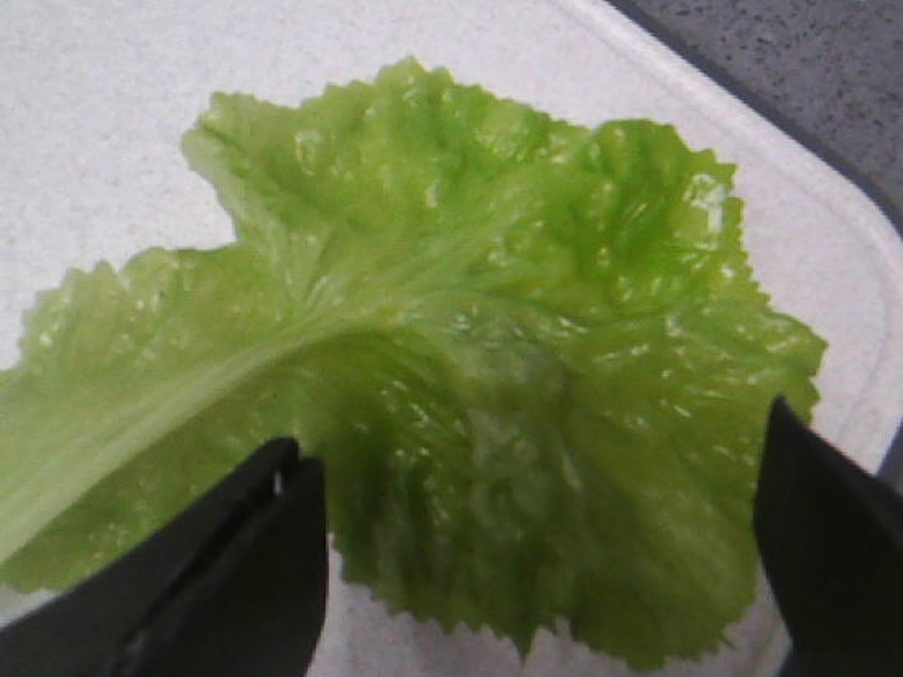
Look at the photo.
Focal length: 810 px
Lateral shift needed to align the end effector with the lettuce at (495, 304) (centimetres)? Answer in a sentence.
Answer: The lateral move that lines the hand up with the lettuce is 0.8 cm left.
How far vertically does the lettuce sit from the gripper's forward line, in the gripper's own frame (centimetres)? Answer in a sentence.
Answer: The TCP, moving up or down in the tool frame to center on the lettuce, needs to go 1.3 cm up.
